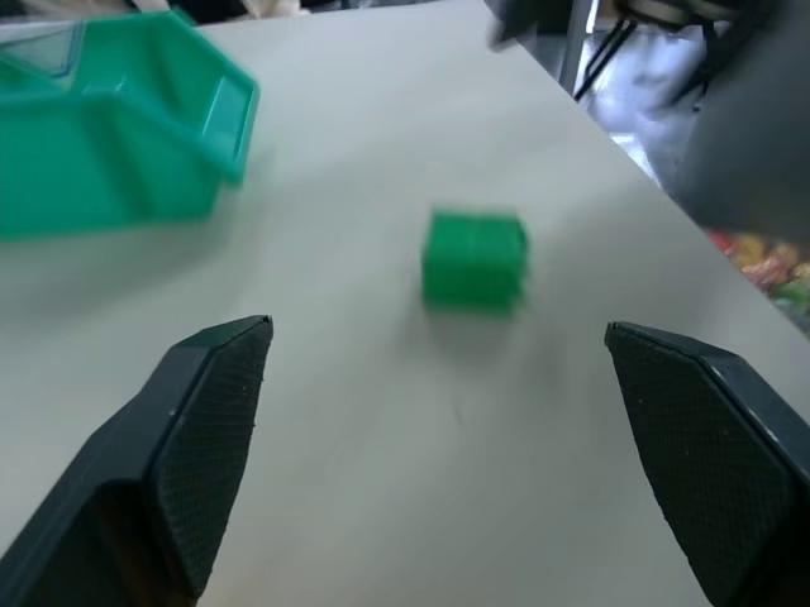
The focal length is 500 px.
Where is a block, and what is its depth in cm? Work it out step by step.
Pixel: (473, 258)
Edges: (421, 256), (526, 264)
Size in the image = √((526 - 421)² + (264 - 256)²) = 105 px
Real size ≈ 4.1 cm
Distance = focal length × real size / size in the image = 500 × 4.1 / 105 = 19.5 cm
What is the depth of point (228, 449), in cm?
7.6
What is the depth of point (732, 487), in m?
0.065
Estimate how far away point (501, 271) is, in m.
0.195
